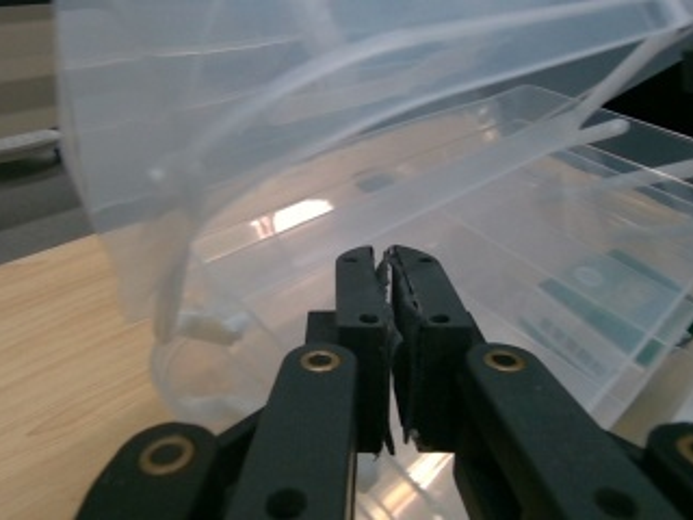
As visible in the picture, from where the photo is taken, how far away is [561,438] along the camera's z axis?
56 millimetres

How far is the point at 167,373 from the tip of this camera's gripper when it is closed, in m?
0.255

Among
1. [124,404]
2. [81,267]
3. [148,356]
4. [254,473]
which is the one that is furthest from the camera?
[81,267]

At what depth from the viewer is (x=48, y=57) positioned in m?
1.119

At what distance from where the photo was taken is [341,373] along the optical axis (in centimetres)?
6.9

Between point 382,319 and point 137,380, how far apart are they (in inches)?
11.18

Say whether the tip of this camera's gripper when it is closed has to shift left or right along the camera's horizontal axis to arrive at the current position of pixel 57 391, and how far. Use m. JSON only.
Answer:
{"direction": "left", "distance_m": 0.197}

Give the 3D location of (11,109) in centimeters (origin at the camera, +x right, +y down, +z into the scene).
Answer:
(-82.2, -36.9, 112.3)

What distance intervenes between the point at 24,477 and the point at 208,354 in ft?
0.411

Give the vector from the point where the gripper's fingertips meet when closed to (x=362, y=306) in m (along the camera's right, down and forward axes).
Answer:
(-0.004, 0.001, -0.027)

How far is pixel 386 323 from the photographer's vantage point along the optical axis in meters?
0.082

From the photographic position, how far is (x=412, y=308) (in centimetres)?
8.6

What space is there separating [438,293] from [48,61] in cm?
136.6

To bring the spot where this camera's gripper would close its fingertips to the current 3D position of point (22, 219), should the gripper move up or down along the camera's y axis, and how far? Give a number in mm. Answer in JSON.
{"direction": "up", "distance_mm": 129}

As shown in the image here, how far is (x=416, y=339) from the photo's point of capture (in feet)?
0.267

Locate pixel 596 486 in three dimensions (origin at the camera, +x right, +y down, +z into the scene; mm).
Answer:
(26, 24, 49)

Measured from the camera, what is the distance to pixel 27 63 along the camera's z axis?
1097 mm

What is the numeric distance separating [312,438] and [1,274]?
43.2 centimetres

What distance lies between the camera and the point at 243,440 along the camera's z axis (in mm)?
66

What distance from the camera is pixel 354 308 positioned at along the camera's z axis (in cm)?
8.6

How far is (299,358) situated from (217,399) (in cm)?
25.6

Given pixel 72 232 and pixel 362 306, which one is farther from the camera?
pixel 72 232

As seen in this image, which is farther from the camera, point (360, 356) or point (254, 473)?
point (360, 356)

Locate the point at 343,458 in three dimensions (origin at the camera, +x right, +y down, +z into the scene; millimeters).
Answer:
(0, 23, 54)

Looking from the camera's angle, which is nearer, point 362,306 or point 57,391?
point 362,306

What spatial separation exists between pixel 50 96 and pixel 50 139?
1.754 feet

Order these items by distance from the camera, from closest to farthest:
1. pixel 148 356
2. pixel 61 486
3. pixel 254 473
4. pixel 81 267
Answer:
pixel 254 473 → pixel 61 486 → pixel 148 356 → pixel 81 267
